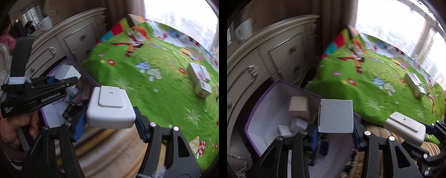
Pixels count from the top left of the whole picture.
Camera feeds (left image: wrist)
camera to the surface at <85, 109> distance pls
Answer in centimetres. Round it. About 10 cm.
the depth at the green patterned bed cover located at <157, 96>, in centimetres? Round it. Looks like 21 cm.
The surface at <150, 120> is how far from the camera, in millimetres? Maybe 179 mm.
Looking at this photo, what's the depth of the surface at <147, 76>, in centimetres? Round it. The camera is 25 cm from the surface at <147, 76>.
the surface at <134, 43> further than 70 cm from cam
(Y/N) N.
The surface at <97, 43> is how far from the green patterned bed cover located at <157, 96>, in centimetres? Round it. I'd say 32 cm.
